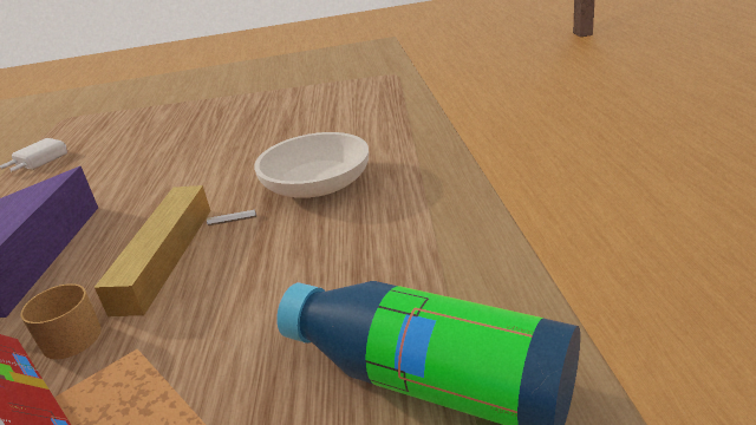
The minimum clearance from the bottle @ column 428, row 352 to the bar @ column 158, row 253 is 112 mm.
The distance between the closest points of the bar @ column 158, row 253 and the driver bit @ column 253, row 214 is 5 mm.
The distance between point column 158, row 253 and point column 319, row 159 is 174 mm.
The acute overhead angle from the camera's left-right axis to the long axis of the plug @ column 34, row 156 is 58 deg.
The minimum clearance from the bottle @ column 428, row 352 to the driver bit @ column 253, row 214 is 147 mm.
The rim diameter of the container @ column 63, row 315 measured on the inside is 34 mm.
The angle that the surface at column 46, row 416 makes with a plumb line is 37 deg.
